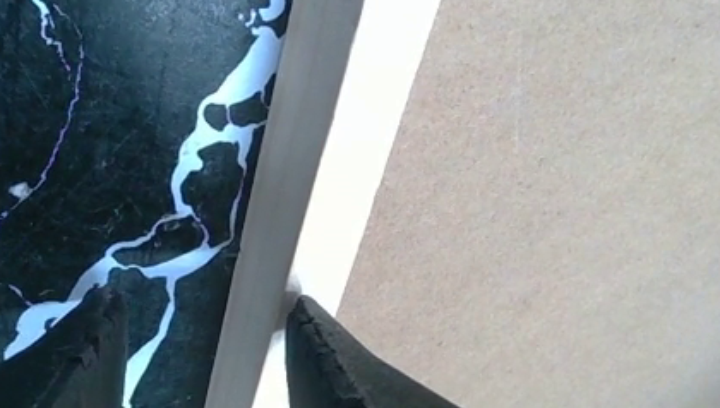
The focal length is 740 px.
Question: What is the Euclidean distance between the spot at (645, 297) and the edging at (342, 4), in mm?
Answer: Roughly 169mm in a straight line.

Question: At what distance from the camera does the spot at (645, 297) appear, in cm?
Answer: Roughly 25.0cm.

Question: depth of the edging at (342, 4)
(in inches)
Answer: About 4.7in from the camera.

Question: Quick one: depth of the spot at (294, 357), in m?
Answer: The camera is 0.129m from the spot at (294, 357).

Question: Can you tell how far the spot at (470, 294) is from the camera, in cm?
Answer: I'd say 19.9cm.

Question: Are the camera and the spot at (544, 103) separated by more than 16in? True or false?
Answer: false

